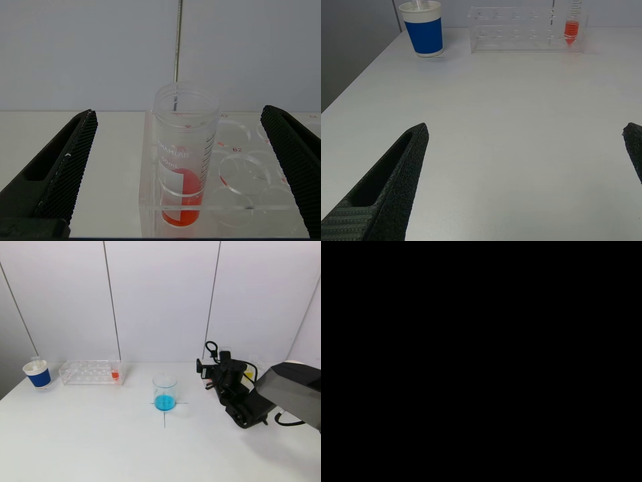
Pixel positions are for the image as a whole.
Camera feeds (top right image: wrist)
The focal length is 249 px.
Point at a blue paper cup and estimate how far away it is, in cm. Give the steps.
Position in the image: (423, 26)
Edges: (406, 29), (441, 27)
Span in the image = √((441 − 406)² + (29 − 27)²) = 35 px
True span ≈ 6.7 cm
Distance = focal length × true span ÷ span in the image = 249 × 6.7 ÷ 35 = 47.7 cm
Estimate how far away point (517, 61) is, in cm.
49.8
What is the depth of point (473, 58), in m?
0.515
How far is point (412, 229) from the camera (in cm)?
22.6
